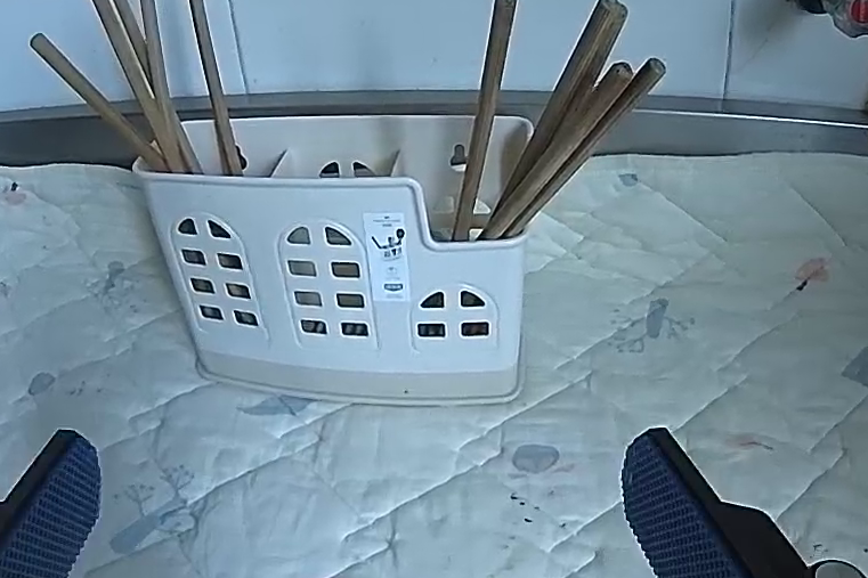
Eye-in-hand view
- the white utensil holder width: 185 mm
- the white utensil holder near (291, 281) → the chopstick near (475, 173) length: 115 mm
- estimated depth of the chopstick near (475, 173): 283 mm
